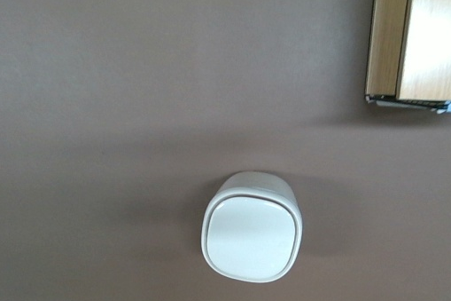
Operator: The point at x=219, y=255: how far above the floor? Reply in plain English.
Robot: Its height is 135 millimeters.
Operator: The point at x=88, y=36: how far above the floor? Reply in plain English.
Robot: Its height is 0 millimeters.
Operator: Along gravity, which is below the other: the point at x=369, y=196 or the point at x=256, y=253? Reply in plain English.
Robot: It's the point at x=369, y=196.
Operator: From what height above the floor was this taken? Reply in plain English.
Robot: The camera is at 552 millimeters.
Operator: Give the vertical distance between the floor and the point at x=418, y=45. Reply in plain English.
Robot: It's 151 millimeters up.
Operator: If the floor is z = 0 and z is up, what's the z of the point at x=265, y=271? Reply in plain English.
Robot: It's 134 millimeters up.
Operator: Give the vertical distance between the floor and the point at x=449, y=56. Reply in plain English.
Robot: It's 151 millimeters up.
